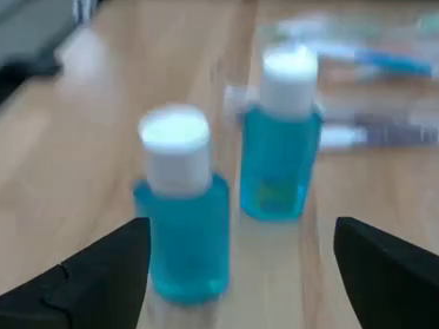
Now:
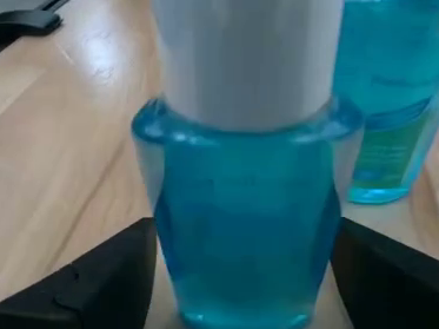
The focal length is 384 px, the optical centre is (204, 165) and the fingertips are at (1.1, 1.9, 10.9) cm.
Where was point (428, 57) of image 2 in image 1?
[292, 149]
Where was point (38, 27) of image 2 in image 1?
[42, 72]
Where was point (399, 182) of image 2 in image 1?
[290, 210]
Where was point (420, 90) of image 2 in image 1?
[291, 164]
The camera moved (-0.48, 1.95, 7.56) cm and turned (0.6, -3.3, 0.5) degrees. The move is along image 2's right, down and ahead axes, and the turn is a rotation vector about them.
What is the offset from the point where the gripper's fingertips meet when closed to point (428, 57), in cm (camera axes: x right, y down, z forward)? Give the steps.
Match in image 1: (292, 149)
Lens distortion: small
Without the rotation = (292, 149) rotated by (-0.6, 3.3, -0.5) degrees = (315, 152)
Parallax in x = 315 − 428 = -113 px
Pixels from centre = 315 − 204 = 111 px
Depth = (focal length × move right − pixels from centre × move ahead) ÷ parallax = (384 × (-0.48) − 111 × 7.56) ÷ (-113) = (-184.32 − 839.16) ÷ (-113) = -1023.48 ÷ (-113) = 9.1 cm
Right of the camera = (x − centre x) × depth ÷ focal length = (428 − 204) × 9.1 ÷ 384 = 5.3 cm
Down from the camera = (y − centre y) × depth ÷ focal length = (57 − 165) × 9.1 ÷ 384 = -2.6 cm
Offset = (right, down, depth) − fingertips = (5.3, -2.6, 9.1) − (1.1, 1.9, 10.9) = (4.2, -4.5, -1.8) cm
Is that point where the fingertips would close? no
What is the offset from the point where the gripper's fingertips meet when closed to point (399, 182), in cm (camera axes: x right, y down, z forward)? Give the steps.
Match in image 1: (290, 210)
Lens distortion: small
Without the rotation = (290, 210) rotated by (-0.6, 3.3, -0.5) degrees = (314, 214)
Parallax in x = 314 − 399 = -85 px
Pixels from centre = 314 − 204 = 110 px
Depth = (focal length × move right − pixels from centre × move ahead) ÷ parallax = (384 × (-0.48) − 110 × 7.56) ÷ (-85) = (-184.32 − 831.6) ÷ (-85) = -1015.92 ÷ (-85) = 12.0 cm
Right of the camera = (x − centre x) × depth ÷ focal length = (399 − 204) × 12.0 ÷ 384 = 6.1 cm
Down from the camera = (y − centre y) × depth ÷ focal length = (182 − 165) × 12.0 ÷ 384 = 0.5 cm
Offset = (right, down, depth) − fingertips = (6.1, 0.5, 12.0) − (1.1, 1.9, 10.9) = (5.0, -1.4, 1.1) cm
Is that point where the fingertips would close? no
